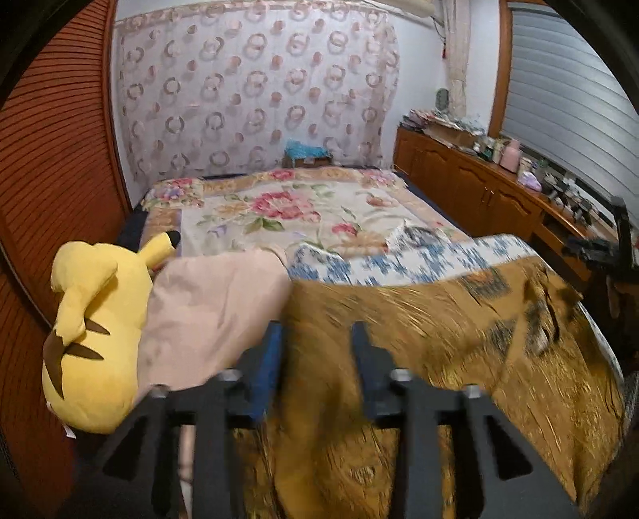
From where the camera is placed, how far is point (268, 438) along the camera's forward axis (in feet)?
0.439

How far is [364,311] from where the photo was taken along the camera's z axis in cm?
22.0

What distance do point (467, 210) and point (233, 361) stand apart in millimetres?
1732

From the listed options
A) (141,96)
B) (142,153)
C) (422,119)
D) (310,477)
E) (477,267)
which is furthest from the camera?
(422,119)

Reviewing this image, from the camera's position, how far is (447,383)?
7.07 inches

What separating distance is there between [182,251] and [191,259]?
1.688ft

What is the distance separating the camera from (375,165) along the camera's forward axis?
205.3 centimetres

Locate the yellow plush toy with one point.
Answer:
(92,331)

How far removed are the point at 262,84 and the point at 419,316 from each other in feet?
6.233

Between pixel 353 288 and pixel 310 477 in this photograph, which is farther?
pixel 353 288

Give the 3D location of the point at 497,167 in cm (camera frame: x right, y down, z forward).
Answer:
(123.8, -67.8, 125.0)

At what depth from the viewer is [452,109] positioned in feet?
5.076

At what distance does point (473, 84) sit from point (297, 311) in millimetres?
2333

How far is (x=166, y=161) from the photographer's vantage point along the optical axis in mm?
1535

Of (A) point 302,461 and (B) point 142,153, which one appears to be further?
(B) point 142,153

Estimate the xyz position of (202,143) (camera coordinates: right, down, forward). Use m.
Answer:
(-0.868, -0.930, 1.561)

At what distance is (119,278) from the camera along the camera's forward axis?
0.361m

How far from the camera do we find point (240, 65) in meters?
1.270
